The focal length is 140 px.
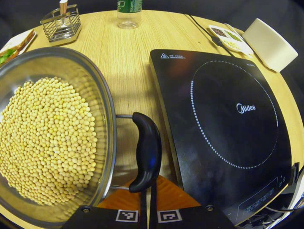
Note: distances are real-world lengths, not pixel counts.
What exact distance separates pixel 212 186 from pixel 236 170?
0.036 meters

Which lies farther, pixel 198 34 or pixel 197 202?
pixel 198 34

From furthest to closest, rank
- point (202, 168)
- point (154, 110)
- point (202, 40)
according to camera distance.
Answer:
point (202, 40)
point (154, 110)
point (202, 168)

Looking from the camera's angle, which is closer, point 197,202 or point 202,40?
point 197,202

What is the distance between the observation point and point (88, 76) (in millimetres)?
141

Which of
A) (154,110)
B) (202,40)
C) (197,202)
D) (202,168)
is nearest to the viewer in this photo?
(197,202)

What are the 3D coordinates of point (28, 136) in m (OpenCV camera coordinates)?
(-0.180, 0.039, 0.134)

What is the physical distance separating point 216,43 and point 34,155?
449mm

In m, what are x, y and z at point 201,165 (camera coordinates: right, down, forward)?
(0.050, 0.058, 0.121)

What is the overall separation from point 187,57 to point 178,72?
0.143 feet

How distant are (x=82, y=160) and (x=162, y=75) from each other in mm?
159

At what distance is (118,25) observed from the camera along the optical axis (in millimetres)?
263

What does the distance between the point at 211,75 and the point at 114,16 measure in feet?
1.232

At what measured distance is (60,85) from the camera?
174 mm

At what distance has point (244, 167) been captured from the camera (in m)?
0.123

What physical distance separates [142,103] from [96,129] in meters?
0.076

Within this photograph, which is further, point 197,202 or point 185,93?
point 185,93

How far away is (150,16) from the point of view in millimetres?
321

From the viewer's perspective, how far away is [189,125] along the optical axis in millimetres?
139

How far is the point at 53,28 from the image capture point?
18.2 cm

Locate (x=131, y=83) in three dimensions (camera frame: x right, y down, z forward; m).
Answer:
(-0.032, -0.055, 0.205)

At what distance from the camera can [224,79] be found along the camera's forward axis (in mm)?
179

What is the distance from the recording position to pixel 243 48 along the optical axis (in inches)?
11.40
